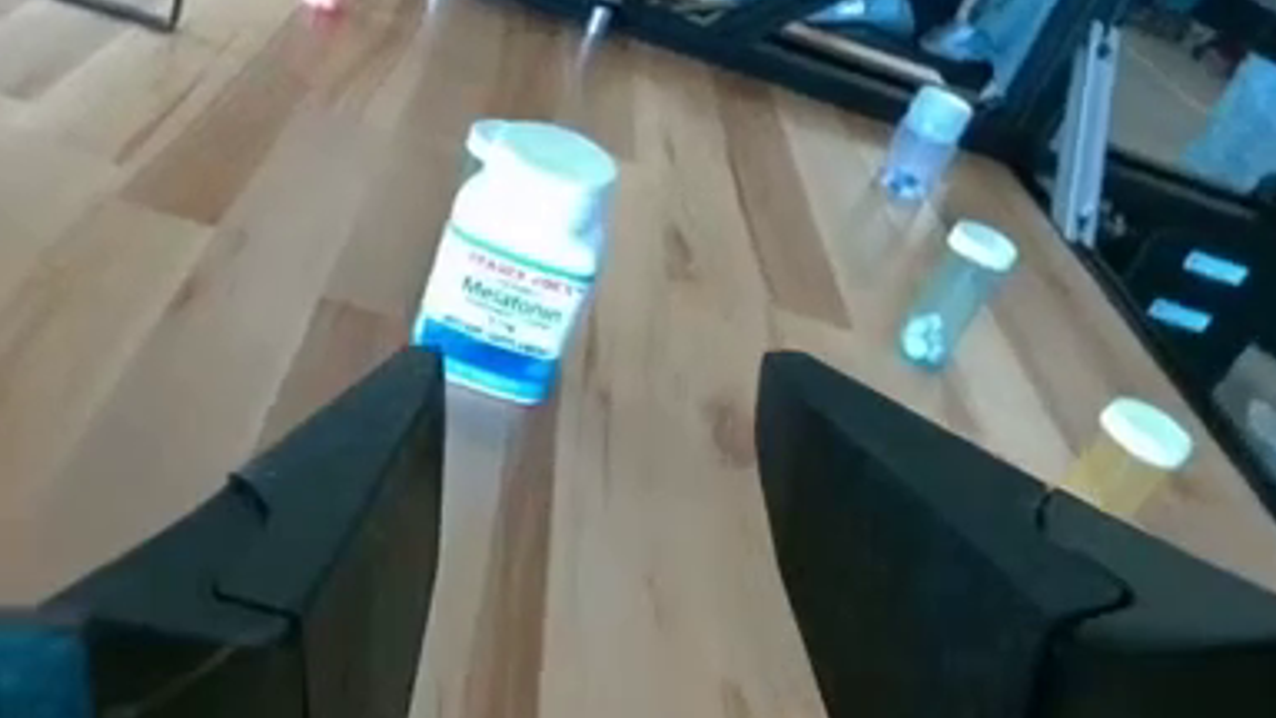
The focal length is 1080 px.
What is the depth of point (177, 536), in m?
0.066
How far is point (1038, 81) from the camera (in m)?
0.742
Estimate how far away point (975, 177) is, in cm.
71.4
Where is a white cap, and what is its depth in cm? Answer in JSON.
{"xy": [1138, 423], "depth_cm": 35.3}
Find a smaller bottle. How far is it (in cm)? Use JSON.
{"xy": [520, 257], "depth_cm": 33.0}
